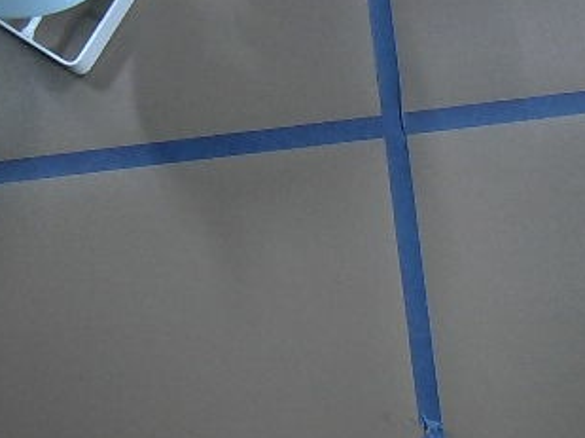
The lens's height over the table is 15.3 in.
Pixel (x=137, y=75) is 0.0 in above the table.
